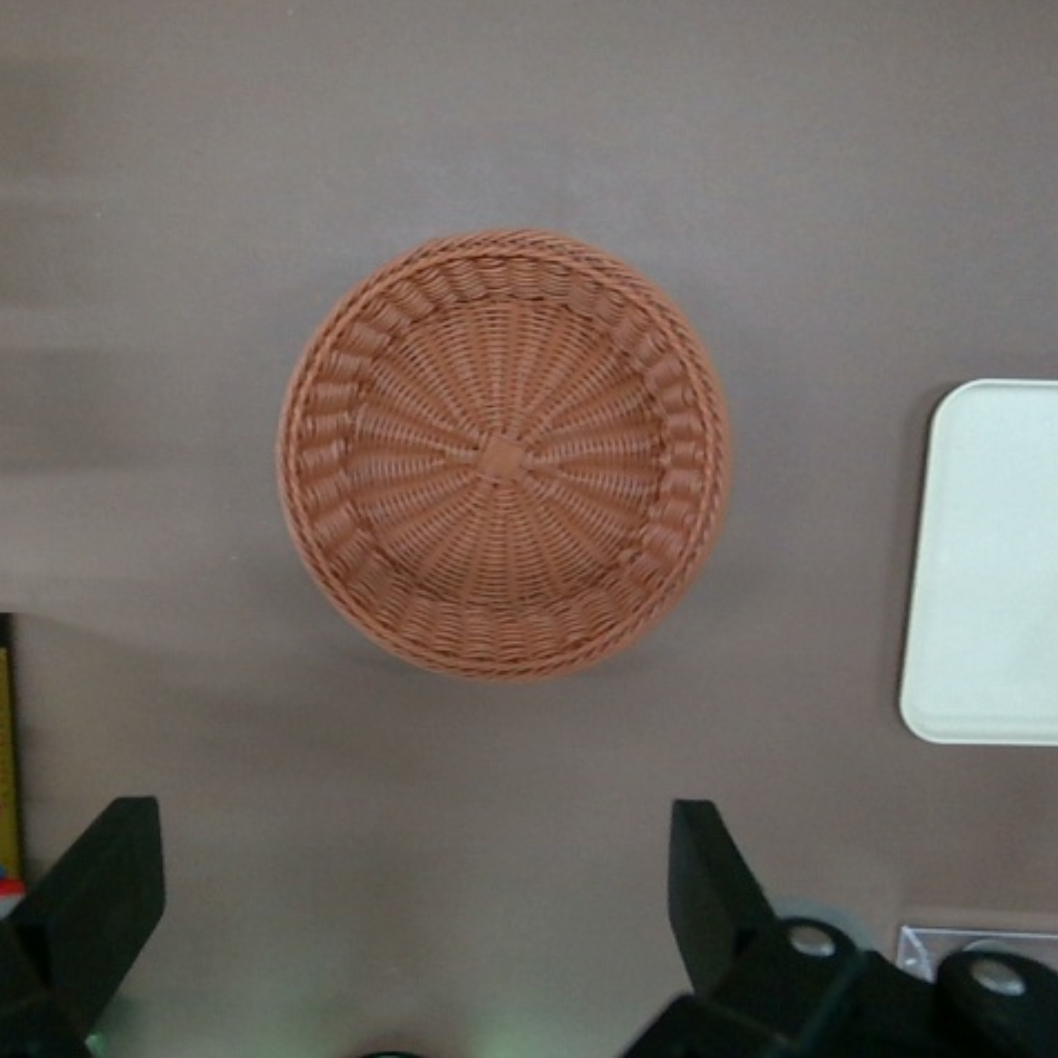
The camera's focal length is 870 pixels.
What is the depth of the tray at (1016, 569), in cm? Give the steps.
Real size: about 26.8 cm
Edge pixels: (1045, 744), (1053, 381)
Apparent size = sqrt((1053 - 1045)^2 + (744 - 381)^2) = 363 px
Depth = focal length * real size / apparent size = 870 * 26.8 / 363 = 64.2 cm
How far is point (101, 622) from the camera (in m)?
0.648
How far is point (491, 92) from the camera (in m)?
0.572
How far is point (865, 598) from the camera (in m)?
0.627
